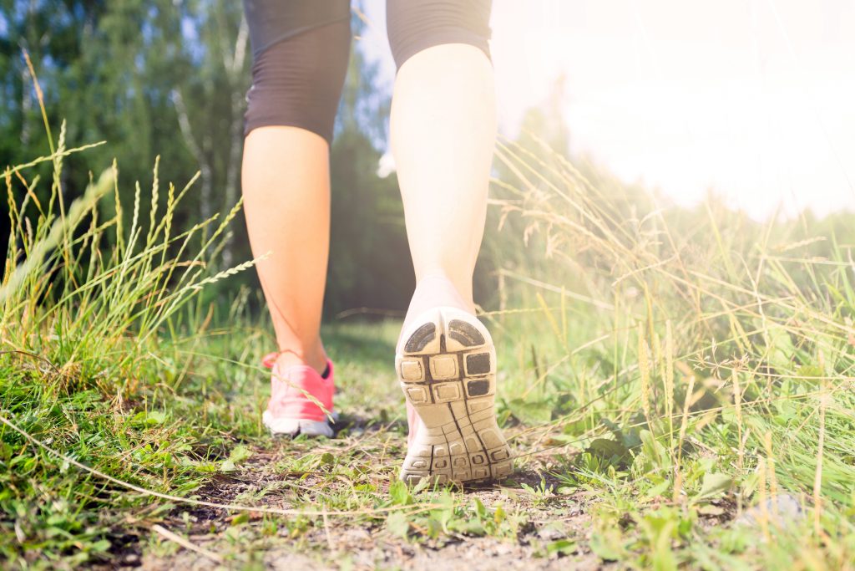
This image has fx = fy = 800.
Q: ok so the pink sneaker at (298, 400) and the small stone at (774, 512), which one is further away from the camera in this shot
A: In this photo, of the pink sneaker at (298, 400) and the small stone at (774, 512), the more distant one is the pink sneaker.
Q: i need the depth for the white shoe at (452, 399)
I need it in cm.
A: The distance between the lens and the white shoe at (452, 399) is 66.1 cm.
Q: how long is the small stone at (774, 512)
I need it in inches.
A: Tip to tip, the small stone at (774, 512) measures about 2.0 in.
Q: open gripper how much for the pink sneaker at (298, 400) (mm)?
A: The width across the pink sneaker at (298, 400) works out to 99 mm.
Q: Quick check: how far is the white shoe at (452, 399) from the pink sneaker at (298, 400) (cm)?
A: The distance from the white shoe at (452, 399) to the pink sneaker at (298, 400) is 28.2 cm.
